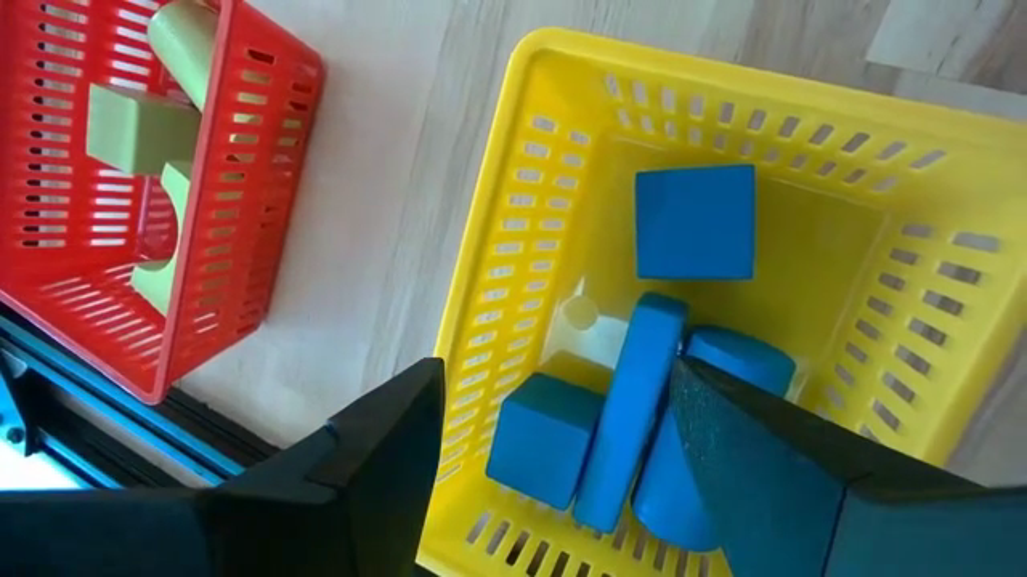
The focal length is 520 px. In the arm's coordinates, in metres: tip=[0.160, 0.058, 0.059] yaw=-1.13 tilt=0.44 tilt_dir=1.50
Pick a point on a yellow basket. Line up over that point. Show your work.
Yellow basket: at (883, 295)
Spot straight below the gripper: (615, 333)
Error right in the picture ≈ 0.070 m
Error up in the picture ≈ 0.013 m
Picture right, in the arm's axes = (cos(yaw), sin(yaw)) = (cos(-1.13), sin(-1.13)) = (0.427, -0.904)
Picture up, in the arm's axes = (-sin(yaw), cos(yaw)) = (0.904, 0.427)
Move = error right × picture right + error up × picture up = 0.070 × (0.427, -0.904) + 0.013 × (0.904, 0.427) = (0.042, -0.058) m
New position = tip + move = (0.160, 0.058) + (0.042, -0.058) = (0.202, 0.000) m
Distance to move = √(0.042² + (-0.058)²) = 0.072 m
Lined up already (within 0.02 m)? 0.072 ≥ 0.02, so no
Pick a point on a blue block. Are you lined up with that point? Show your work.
Blue block: at (694, 201)
Spot straight below the gripper: (615, 333)
Error right in the picture ≈ 0.021 m
Error up in the picture ≈ 0.039 m
Picture right, in the arm's axes = (cos(yaw), sin(yaw)) = (cos(-1.13), sin(-1.13)) = (0.427, -0.904)
Picture up, in the arm's axes = (-sin(yaw), cos(yaw)) = (0.904, 0.427)
Move = error right × picture right + error up × picture up = 0.021 × (0.427, -0.904) + 0.039 × (0.904, 0.427) = (0.044, -0.002) m
New position = tip + move = (0.160, 0.058) + (0.044, -0.002) = (0.204, 0.056) m
Distance to move = √(0.044² + (-0.002)²) = 0.044 m
Lined up (within 0.02 m)? 0.044 ≥ 0.02, so no
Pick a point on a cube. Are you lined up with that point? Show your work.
Cube: at (145, 127)
Spot straight below the gripper: (615, 333)
Error right in the picture ≈ -0.193 m
Error up in the picture ≈ 0.072 m
Picture right, in the arm's axes = (cos(yaw), sin(yaw)) = (cos(-1.13), sin(-1.13)) = (0.427, -0.904)
Picture up, in the arm's axes = (-sin(yaw), cos(yaw)) = (0.904, 0.427)
Move = error right × picture right + error up × picture up = -0.193 × (0.427, -0.904) + 0.072 × (0.904, 0.427) = (-0.017, 0.205) m
New position = tip + move = (0.160, 0.058) + (-0.017, 0.205) = (0.143, 0.263) m
Distance to move = √((-0.017)² + 0.205²) = 0.206 m
Lined up (within 0.02 m)? 0.206 ≥ 0.02, so no
